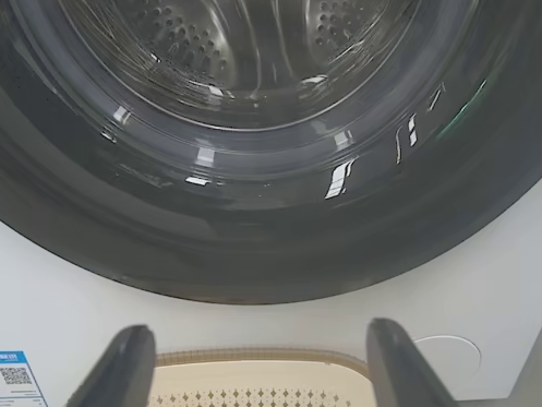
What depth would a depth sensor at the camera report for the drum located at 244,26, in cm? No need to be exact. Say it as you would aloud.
forty centimetres
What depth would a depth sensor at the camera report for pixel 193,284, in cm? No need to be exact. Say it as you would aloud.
forty-two centimetres
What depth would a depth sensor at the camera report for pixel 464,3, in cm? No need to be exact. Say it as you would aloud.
thirty-five centimetres
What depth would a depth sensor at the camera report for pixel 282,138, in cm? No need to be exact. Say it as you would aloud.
forty-three centimetres
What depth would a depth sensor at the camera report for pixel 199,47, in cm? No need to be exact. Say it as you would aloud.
forty-one centimetres
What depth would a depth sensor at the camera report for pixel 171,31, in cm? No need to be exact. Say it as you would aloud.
forty centimetres
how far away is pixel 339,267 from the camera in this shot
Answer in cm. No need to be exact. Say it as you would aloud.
forty-one centimetres
